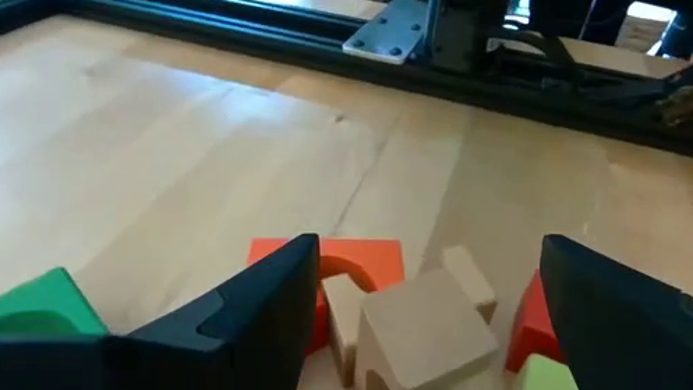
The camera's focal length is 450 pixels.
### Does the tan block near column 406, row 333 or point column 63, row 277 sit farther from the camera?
point column 63, row 277

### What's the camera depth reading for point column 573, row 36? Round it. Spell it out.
fifty-eight centimetres

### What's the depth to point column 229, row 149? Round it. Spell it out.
twenty-eight centimetres

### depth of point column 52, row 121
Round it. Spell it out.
twenty-nine centimetres

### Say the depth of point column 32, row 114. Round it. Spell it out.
thirty centimetres

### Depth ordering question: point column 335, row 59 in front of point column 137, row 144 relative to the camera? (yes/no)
no

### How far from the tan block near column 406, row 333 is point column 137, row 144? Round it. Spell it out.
twenty-two centimetres

